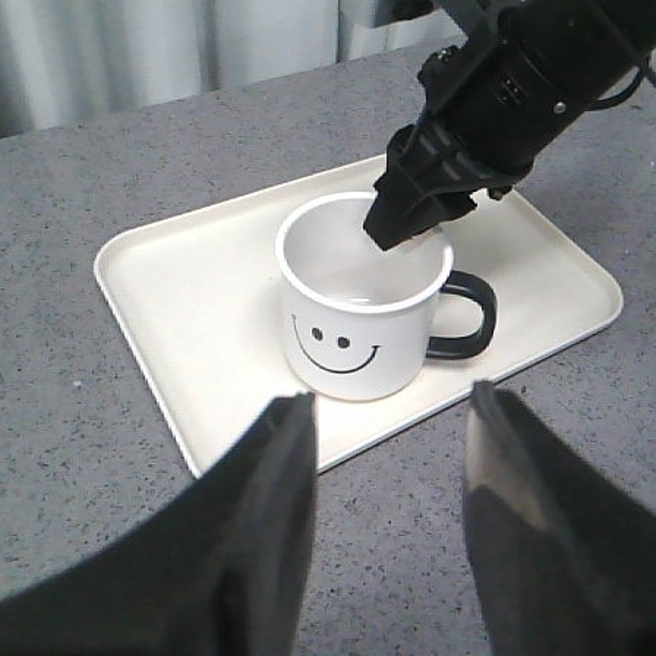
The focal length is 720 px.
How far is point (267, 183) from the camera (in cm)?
55.5
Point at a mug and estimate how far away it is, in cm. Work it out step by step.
Position in the image: (337, 283)
Edges: (330, 195), (414, 377)
Size in pixels = sqrt((414 - 330)^2 + (377 - 195)^2) = 200 px
True size ≈ 11.4 cm
Distance from the camera = focal length * true size / size in pixels = 720 * 11.4 / 200 = 41.0 cm
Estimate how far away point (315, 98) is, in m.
0.65
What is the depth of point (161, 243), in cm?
49.2
